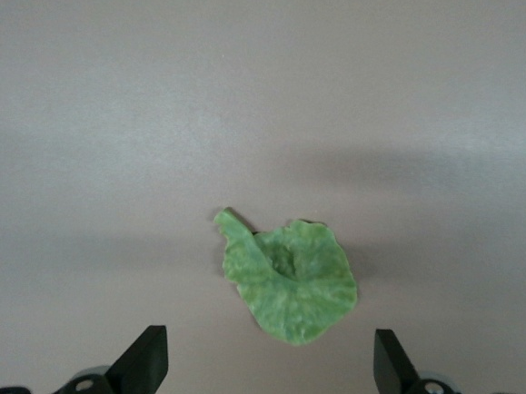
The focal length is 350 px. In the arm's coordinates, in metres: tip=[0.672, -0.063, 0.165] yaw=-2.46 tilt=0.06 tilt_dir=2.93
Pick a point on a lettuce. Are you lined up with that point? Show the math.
Lettuce: pixel (289, 271)
Where the gripper would land: (275, 257)
Gap right in the picture ≈ 0.012 m
Gap up in the picture ≈ -0.015 m
Picture right, in the arm's axes = (cos(yaw), sin(yaw)) = (cos(-2.46), sin(-2.46)) = (-0.777, -0.630)
Picture up, in the arm's axes = (-sin(yaw), cos(yaw)) = (0.630, -0.777)
Move = gap right × picture right + gap up × picture up = 0.012 × (-0.777, -0.630) + (-0.015) × (0.630, -0.777) = (-0.019, 0.004) m
Target = tip + move = (0.672, -0.063) + (-0.019, 0.004) = (0.653, -0.059) m
Length of the move = √((-0.019)² + 0.004²) = 0.019 m
Lined up (within 0.02 m)? 0.019 < 0.02, so yes
